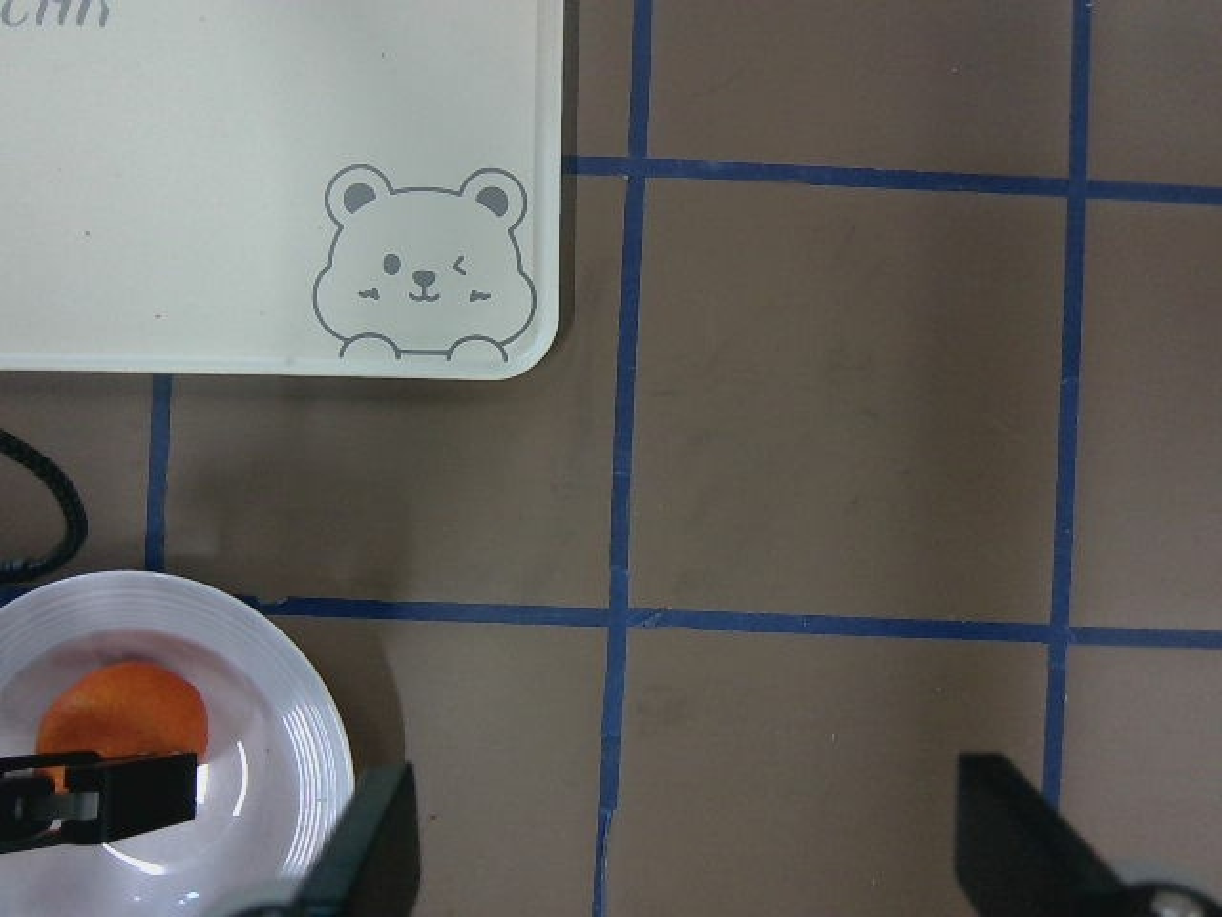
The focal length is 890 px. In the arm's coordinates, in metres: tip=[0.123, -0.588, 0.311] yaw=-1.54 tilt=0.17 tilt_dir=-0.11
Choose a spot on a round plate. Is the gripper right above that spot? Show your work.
Round plate: at (273, 788)
Spot straight below the gripper: (627, 598)
Error right in the image: about -0.186 m
Error up in the image: about -0.092 m
Image right, in the arm's axes = (cos(yaw), sin(yaw)) = (cos(-1.54), sin(-1.54)) = (0.031, -1.000)
Image up, in the arm's axes = (-sin(yaw), cos(yaw)) = (1.000, 0.031)
Move = error right * image right + error up * image up = -0.186 * (0.031, -1.000) + (-0.092) * (1.000, 0.031) = (-0.098, 0.183) m
Goal = tip + move = (0.123, -0.588) + (-0.098, 0.183) = (0.025, -0.405) m
Distance to move = sqrt((-0.098)^2 + 0.183^2) = 0.208 m
Lined up (within 0.02 m)? 0.208 >= 0.02, so no
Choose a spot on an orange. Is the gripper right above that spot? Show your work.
Orange: at (128, 707)
Spot straight below the gripper: (627, 598)
Error right in the image: about -0.233 m
Error up in the image: about -0.038 m
Image right, in the arm's axes = (cos(yaw), sin(yaw)) = (cos(-1.54), sin(-1.54)) = (0.031, -1.000)
Image up, in the arm's axes = (-sin(yaw), cos(yaw)) = (1.000, 0.031)
Move = error right * image right + error up * image up = -0.233 * (0.031, -1.000) + (-0.038) * (1.000, 0.031) = (-0.045, 0.232) m
Goal = tip + move = (0.123, -0.588) + (-0.045, 0.232) = (0.078, -0.356) m
Distance to move = sqrt((-0.045)^2 + 0.232^2) = 0.236 m
Lined up (within 0.02 m)? 0.236 >= 0.02, so no
